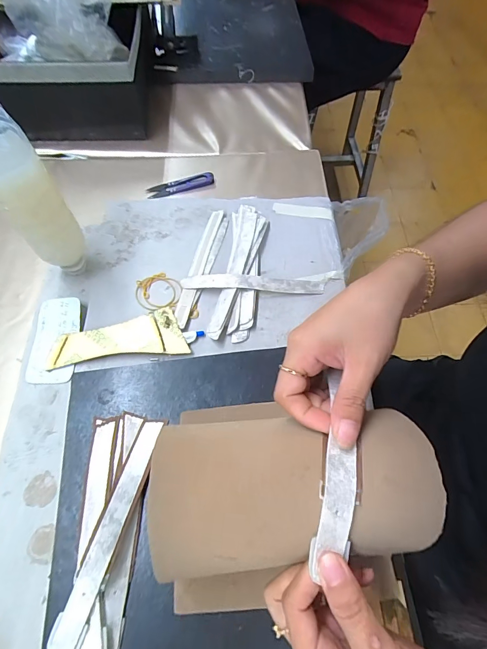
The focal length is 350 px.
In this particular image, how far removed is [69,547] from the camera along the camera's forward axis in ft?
0.998

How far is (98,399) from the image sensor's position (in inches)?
14.26

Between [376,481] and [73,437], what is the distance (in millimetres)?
283

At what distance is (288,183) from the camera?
1.821 feet

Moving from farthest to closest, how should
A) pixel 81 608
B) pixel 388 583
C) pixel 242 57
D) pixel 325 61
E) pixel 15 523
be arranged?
pixel 325 61
pixel 242 57
pixel 15 523
pixel 388 583
pixel 81 608

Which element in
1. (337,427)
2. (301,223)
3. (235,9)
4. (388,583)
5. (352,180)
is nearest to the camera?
(337,427)

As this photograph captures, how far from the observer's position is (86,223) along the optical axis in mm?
488

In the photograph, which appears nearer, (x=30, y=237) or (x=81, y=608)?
(x=81, y=608)

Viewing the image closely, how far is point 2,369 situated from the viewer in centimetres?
39.9

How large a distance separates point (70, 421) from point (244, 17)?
2.705 ft

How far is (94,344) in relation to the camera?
402 mm

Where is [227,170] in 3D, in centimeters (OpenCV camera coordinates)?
(-2.4, -24.1, 54.4)

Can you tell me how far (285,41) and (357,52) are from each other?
37.2 centimetres

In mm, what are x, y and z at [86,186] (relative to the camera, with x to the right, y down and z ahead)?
(-236, -206, 522)

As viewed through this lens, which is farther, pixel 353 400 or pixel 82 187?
pixel 82 187

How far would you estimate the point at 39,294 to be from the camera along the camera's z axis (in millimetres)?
435

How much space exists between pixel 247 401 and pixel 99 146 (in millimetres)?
483

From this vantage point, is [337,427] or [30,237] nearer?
[337,427]

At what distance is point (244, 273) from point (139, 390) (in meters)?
0.186

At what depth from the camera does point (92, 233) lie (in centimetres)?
48.2

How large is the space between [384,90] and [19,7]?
0.986 m

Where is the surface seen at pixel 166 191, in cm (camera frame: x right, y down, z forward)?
(-11.3, -19.6, 51.5)

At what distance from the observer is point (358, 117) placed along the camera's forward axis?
53.77 inches
